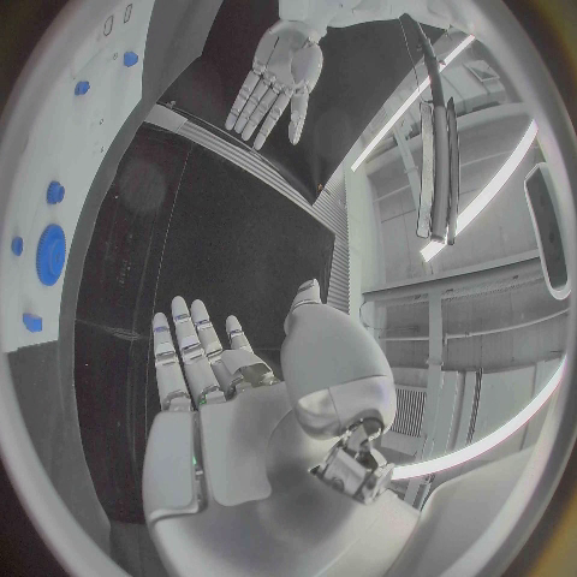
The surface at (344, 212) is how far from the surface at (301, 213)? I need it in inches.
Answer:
Straight line: 36.5 in.
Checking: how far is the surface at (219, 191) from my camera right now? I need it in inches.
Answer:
Its depth is about 29.2 in.
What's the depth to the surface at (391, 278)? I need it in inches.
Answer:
The depth is 86.9 in.
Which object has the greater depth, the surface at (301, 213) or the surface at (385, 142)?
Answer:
The surface at (385, 142) lies farther out.
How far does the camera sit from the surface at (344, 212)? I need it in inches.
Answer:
It's 69.2 in away.
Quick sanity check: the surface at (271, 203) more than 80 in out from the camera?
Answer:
no
